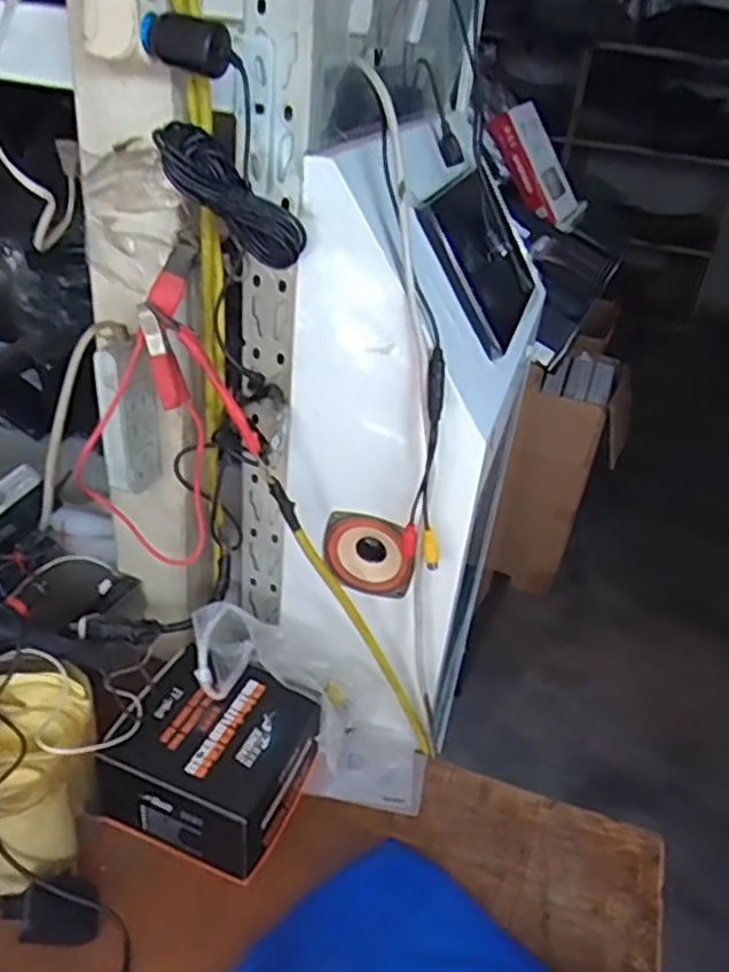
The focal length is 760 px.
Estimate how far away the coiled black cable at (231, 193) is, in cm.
47.7
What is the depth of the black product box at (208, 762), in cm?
61.8
